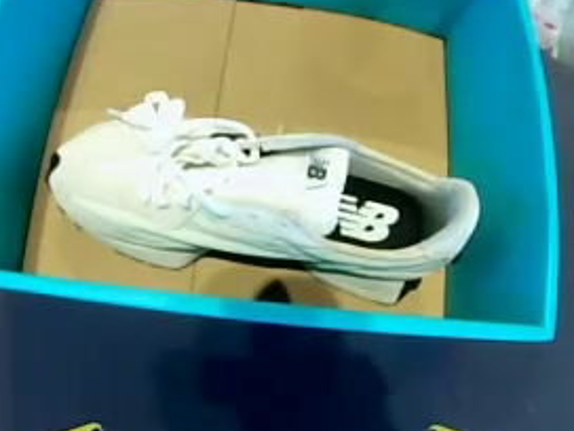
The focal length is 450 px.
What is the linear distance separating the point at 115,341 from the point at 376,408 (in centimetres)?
21.9

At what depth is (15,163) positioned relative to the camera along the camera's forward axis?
29.1 centimetres

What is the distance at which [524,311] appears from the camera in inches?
9.83

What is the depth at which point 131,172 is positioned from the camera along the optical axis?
0.272 metres

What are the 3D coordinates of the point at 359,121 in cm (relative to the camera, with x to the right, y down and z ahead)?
(6.4, -8.3, 38.3)

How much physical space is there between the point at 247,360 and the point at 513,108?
27.7cm

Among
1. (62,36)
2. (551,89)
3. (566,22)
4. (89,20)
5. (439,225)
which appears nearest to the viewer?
(439,225)

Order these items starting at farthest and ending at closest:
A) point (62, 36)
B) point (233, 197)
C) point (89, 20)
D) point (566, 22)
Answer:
point (566, 22)
point (89, 20)
point (62, 36)
point (233, 197)

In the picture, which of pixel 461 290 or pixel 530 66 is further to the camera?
pixel 461 290

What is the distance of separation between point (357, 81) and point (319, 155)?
169 millimetres

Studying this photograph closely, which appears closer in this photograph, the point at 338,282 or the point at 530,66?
the point at 530,66

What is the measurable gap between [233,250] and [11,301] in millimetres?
205

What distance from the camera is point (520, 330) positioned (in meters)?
0.221

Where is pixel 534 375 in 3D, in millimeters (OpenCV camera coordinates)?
(242, 145, 360)

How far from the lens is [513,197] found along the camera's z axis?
11.09 inches

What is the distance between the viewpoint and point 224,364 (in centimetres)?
32.6

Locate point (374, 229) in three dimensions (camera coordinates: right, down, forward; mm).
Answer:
(63, 9, 315)

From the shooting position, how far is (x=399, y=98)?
39.4 cm

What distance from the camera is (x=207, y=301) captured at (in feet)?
0.656

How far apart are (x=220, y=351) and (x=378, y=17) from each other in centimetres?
34.2

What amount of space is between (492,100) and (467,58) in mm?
69

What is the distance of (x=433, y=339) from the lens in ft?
1.158
